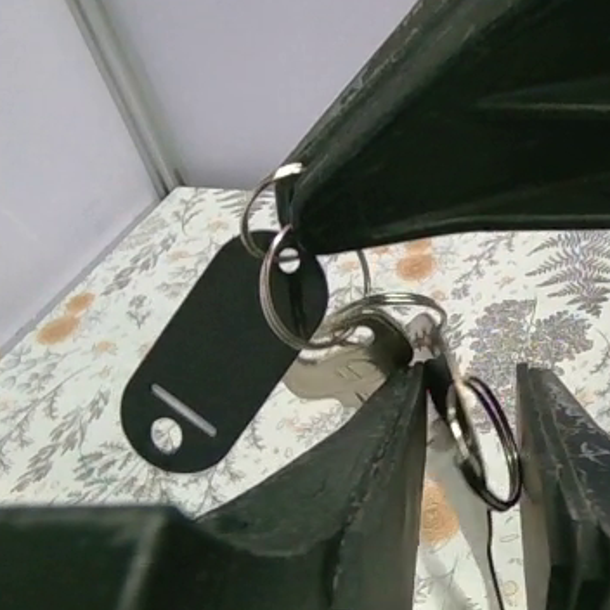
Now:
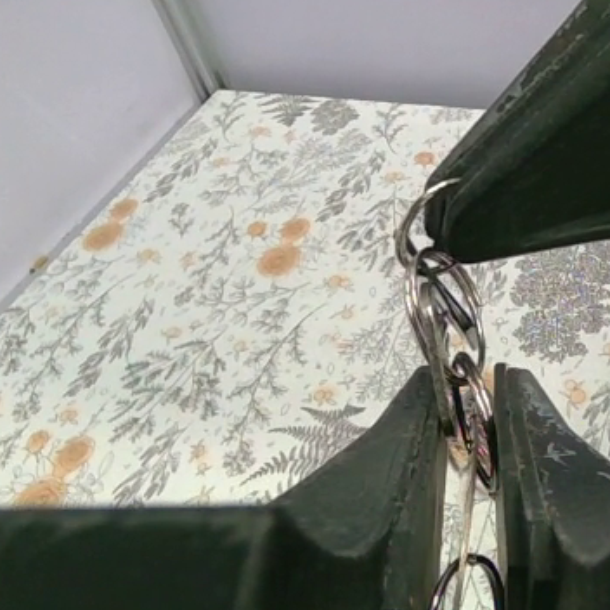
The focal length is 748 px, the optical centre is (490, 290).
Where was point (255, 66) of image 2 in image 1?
[213, 164]
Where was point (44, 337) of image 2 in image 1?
out of view
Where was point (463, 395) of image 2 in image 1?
moved
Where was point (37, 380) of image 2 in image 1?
out of view
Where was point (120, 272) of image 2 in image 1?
[75, 365]
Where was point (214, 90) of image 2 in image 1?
[173, 188]
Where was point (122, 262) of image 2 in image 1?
[77, 354]
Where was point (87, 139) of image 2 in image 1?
[45, 235]
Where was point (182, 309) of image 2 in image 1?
hidden
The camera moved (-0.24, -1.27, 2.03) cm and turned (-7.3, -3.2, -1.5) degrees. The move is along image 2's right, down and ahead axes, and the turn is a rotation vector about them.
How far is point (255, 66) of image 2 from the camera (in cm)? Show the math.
In image 1: (213, 164)
Lens distortion: small
Corrected for the turn = (213, 164) rotated by (7.3, 3.2, 1.5) degrees = (257, 60)
Disparity in y = 60 − 66 = -6 px, too small to triangulate
Depth ≈ 86.5 cm
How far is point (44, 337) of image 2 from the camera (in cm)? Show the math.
In image 1: out of view, so can't triangulate
Depth ≈ 63.9 cm
